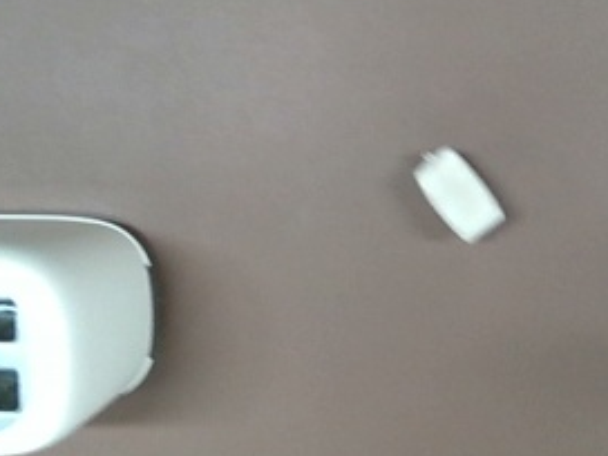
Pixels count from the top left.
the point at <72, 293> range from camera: 54.0cm.
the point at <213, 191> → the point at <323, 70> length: 12.0cm.
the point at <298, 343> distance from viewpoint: 65.2cm.
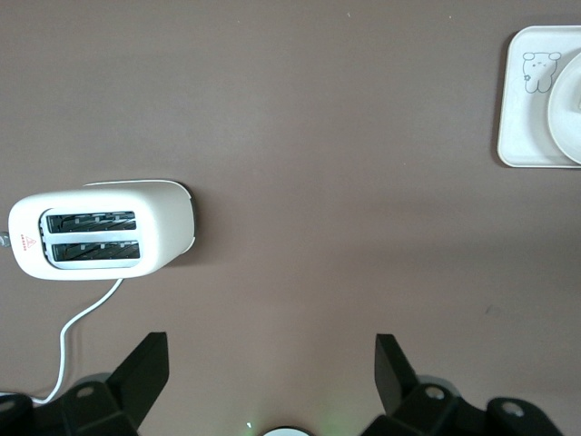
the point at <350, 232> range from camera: 63.3cm.
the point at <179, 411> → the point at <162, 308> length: 22.3cm.
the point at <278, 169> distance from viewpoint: 61.8cm.
